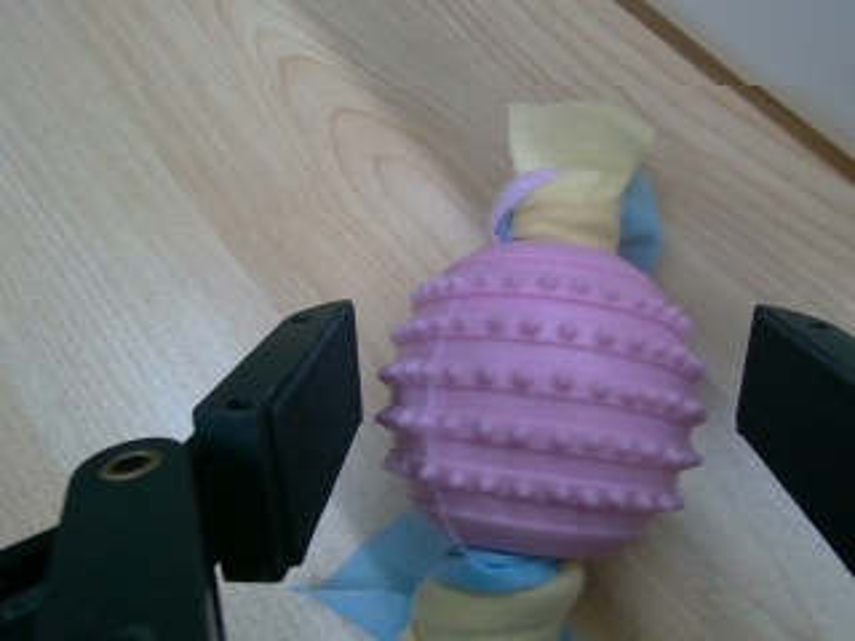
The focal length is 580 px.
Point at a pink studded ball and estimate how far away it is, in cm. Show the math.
Location: (543, 412)
Endpoints: (382, 379), (701, 416)
Size in pixels = sqrt((701 - 382)**2 + (416 - 379)**2) = 321 px
Real size ~ 4.4 cm
Depth = focal length * real size / size in pixels = 580 * 4.4 / 321 = 8.0 cm
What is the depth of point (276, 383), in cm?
7.1
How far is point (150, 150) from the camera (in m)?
0.165
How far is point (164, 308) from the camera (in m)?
0.147
